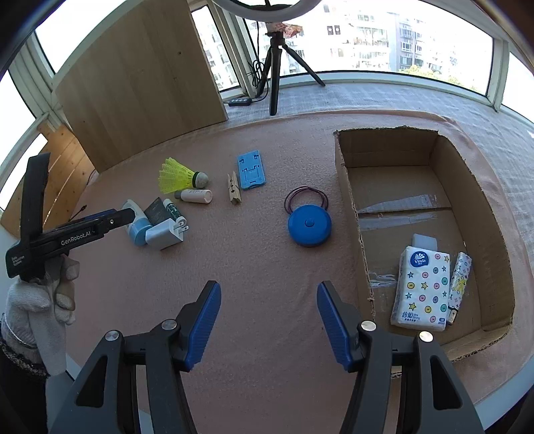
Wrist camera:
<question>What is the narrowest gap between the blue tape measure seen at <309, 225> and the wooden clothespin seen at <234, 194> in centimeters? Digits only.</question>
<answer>7.0</answer>
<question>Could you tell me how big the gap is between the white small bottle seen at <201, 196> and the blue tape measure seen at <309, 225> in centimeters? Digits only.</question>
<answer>12.0</answer>
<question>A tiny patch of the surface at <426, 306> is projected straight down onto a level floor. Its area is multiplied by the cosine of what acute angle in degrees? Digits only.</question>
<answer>2</answer>
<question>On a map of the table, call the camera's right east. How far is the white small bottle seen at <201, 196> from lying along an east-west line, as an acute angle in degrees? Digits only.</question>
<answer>15</answer>
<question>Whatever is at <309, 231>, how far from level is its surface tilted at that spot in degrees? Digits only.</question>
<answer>6</answer>
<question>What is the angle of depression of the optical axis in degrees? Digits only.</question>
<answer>54</answer>
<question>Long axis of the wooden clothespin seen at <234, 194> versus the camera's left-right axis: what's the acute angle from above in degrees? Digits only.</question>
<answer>80</answer>
